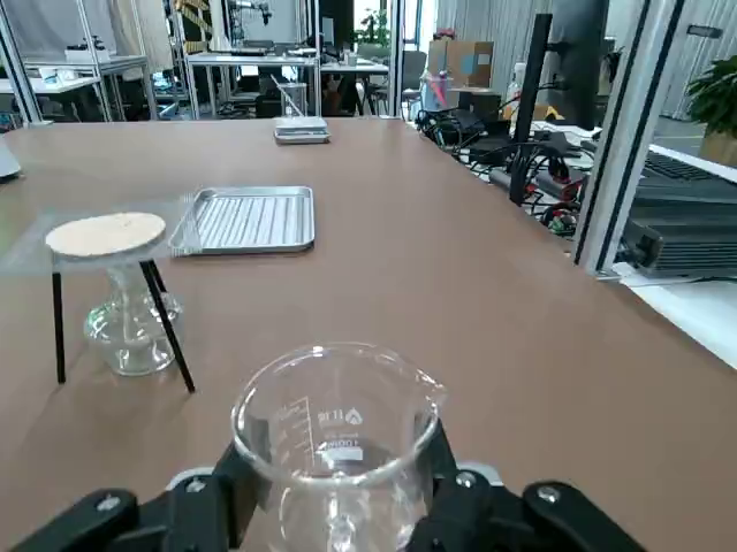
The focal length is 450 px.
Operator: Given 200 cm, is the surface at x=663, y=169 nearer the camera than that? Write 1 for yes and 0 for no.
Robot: 1
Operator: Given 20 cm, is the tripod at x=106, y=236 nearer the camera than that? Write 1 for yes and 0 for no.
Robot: 0
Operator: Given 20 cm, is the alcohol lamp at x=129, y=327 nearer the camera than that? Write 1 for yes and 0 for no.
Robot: 0
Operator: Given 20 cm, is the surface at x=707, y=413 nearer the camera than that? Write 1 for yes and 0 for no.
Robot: 0
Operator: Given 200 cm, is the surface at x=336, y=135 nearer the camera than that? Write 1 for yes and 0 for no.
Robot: 1
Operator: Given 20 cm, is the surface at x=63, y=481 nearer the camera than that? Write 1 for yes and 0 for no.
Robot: 0
